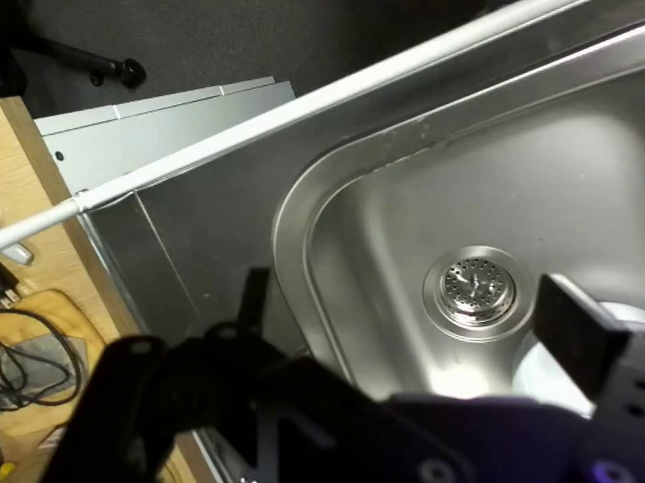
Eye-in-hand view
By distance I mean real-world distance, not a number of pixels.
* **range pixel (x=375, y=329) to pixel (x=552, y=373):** 18.8 centimetres
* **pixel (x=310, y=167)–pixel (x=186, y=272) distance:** 15.5 centimetres
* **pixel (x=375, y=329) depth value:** 54.0 centimetres
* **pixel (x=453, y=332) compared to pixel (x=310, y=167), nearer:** Pixel (x=310, y=167)
